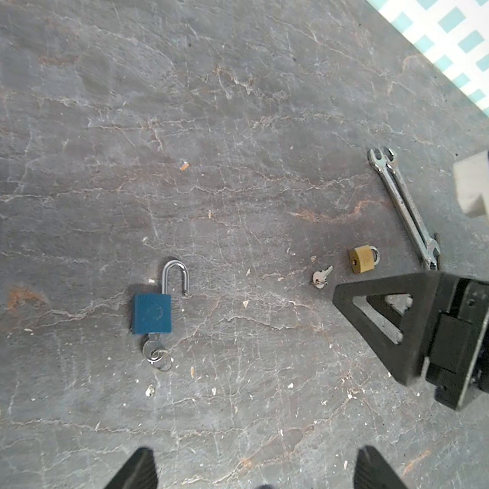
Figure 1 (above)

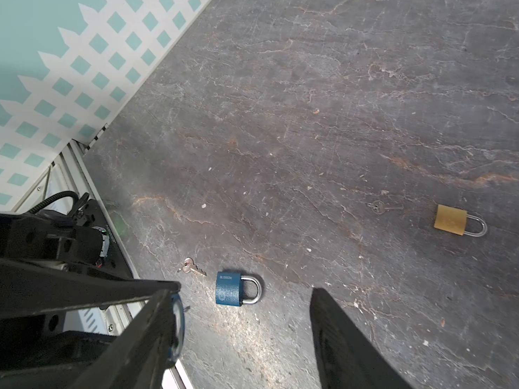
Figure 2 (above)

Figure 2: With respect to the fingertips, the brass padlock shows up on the right side of the frame.
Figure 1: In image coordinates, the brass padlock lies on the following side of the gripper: right.
